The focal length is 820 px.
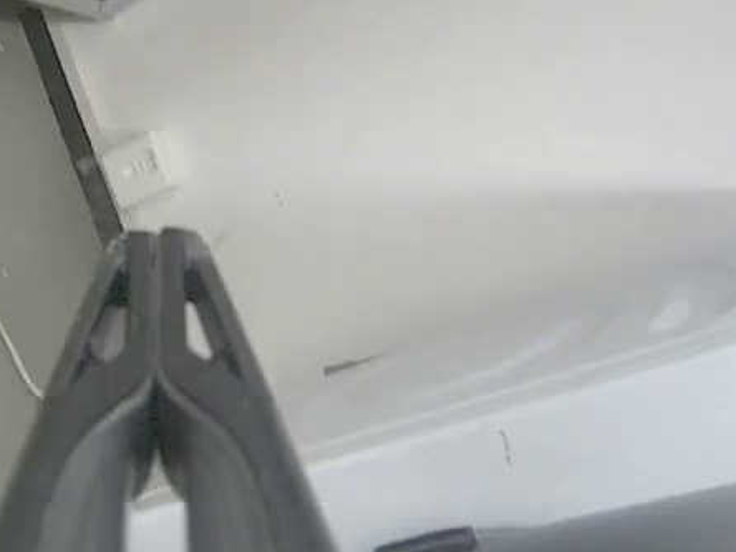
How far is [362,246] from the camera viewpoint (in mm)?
1147

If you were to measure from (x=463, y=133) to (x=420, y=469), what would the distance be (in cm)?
64.5

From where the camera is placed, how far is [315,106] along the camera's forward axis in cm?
115.9

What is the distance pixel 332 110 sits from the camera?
45.34 inches

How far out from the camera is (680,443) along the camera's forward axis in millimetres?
500

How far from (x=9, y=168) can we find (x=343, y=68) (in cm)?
48.9

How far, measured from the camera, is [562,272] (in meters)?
1.073

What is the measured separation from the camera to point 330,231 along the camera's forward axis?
3.802 ft

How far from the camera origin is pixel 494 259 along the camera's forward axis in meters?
1.098

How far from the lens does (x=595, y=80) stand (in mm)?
1057

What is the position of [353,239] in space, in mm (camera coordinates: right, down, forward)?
(-22, -50, 1149)

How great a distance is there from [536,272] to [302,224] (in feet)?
1.025

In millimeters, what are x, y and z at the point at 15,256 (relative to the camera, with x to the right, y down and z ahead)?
(-449, -21, 984)

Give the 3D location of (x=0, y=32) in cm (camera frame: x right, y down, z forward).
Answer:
(-55.3, -37.1, 113.2)

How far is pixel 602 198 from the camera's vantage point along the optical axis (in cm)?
106.0
